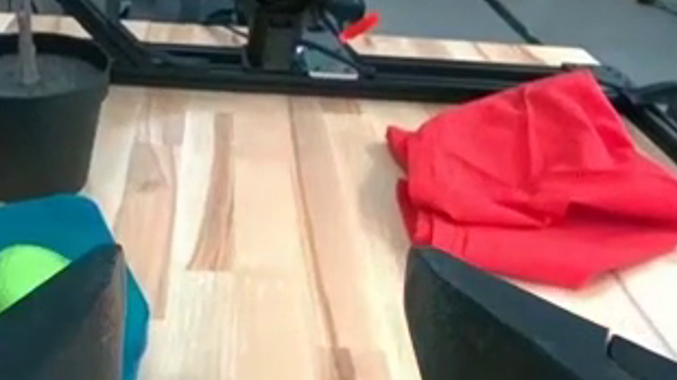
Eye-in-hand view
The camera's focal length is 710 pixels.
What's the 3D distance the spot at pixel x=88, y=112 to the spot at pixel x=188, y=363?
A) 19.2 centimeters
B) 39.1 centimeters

A

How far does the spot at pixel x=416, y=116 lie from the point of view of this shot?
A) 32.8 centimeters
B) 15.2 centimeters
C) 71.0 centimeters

C

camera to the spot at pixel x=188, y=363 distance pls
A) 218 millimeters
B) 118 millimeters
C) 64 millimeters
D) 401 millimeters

D

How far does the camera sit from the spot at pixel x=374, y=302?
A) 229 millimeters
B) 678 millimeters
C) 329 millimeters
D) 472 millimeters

D

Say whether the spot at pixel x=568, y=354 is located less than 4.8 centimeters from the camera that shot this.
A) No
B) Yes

A

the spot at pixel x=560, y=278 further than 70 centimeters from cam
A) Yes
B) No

B

